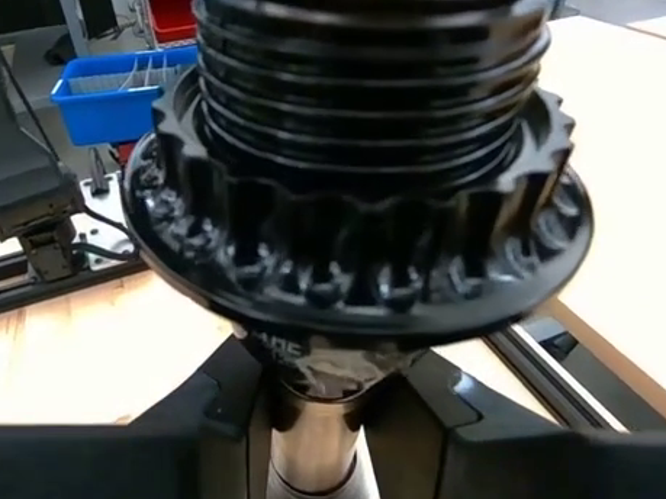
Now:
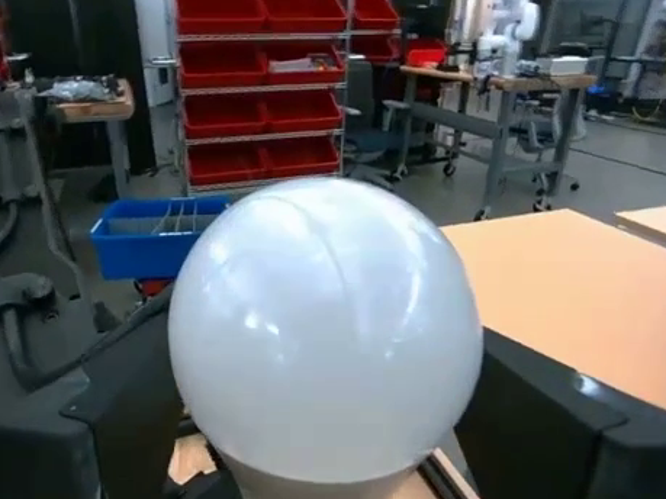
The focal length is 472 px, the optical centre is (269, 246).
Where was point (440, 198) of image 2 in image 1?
hidden
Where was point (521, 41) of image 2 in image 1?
out of view
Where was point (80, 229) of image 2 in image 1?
[41, 95]
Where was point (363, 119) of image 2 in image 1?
out of view
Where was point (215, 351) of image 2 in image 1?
moved
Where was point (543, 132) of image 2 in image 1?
out of view
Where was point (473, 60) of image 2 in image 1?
out of view
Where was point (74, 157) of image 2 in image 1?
[22, 18]
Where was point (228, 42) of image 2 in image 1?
out of view
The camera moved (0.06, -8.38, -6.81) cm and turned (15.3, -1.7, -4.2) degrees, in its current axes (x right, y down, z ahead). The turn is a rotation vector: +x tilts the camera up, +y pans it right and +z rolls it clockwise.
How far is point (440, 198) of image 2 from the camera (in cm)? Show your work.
In image 1: hidden, so can't triangulate
Depth ≈ 368.0 cm
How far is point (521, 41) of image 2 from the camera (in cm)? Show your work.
In image 1: out of view, so can't triangulate
Depth ≈ 286.0 cm
